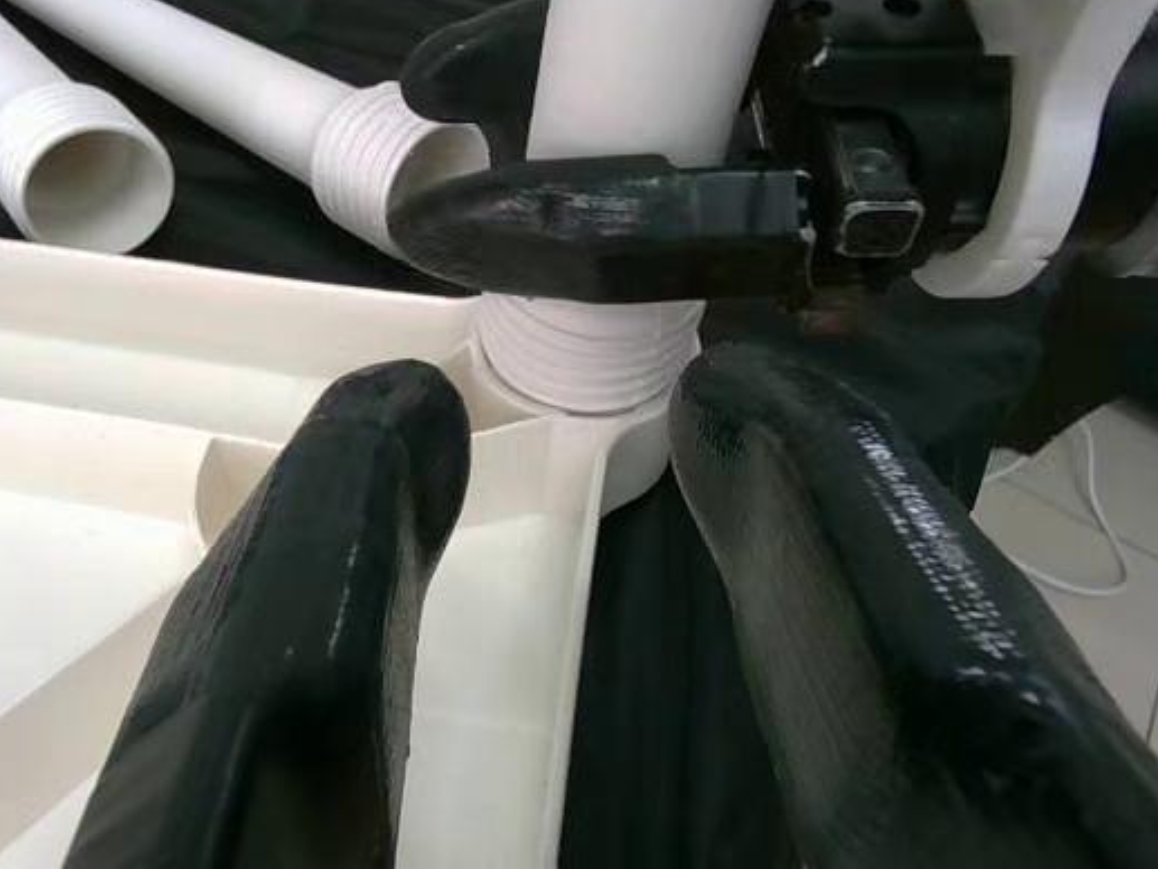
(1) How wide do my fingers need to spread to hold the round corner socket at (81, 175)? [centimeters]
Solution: 6.6
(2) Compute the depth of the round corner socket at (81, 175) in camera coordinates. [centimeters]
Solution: 30.6
